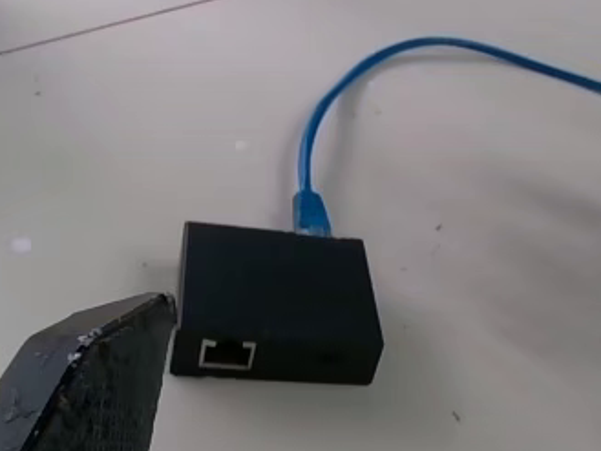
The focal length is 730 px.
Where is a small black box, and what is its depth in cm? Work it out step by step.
Location: (276, 304)
Endpoints: (179, 298), (377, 319)
Apparent size = √((377 - 179)² + (319 - 298)²) = 199 px
Actual size ≈ 5.3 cm
Distance = focal length · actual size / apparent size = 730 · 5.3 / 199 = 19.4 cm
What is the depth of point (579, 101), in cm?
37.5
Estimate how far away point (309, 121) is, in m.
0.298
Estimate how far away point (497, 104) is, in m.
0.350
